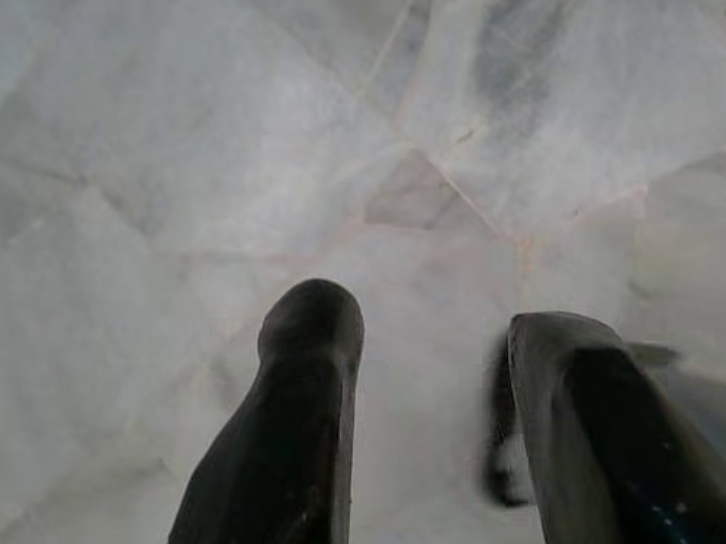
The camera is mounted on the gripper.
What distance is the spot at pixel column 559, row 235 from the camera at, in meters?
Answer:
0.61 meters, roughly.
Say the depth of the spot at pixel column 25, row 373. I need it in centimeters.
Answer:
The depth is 68 centimeters.
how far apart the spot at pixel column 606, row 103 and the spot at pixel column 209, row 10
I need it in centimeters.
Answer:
Best guess: 43 centimeters.
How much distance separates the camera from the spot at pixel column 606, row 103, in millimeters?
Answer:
605 millimeters from the camera.
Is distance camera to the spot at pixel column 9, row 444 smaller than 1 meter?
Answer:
yes
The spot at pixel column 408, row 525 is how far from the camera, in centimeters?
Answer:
Roughly 62 centimeters from the viewpoint.
